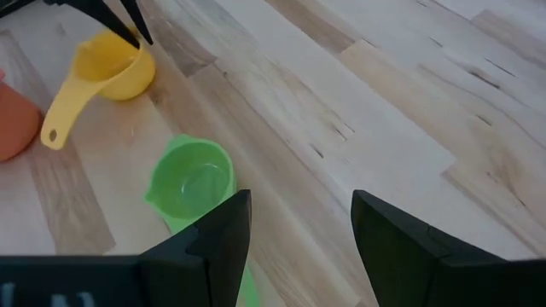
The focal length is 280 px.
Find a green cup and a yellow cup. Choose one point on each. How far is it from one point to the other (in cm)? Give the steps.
Green cup: pixel (194, 182), depth ≈ 23.8 cm
Yellow cup: pixel (118, 81), depth ≈ 26.3 cm
Gap across the image ≈ 12.4 cm
Depth gap = 26.3 - 23.8 = 2.5 cm
Total distance = √(gap across the image² + depth gap²) = √(12.4² + 2.5²) = 12.6 cm
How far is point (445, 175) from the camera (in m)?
0.22
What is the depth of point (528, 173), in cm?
21.2
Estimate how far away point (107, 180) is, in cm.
25.7
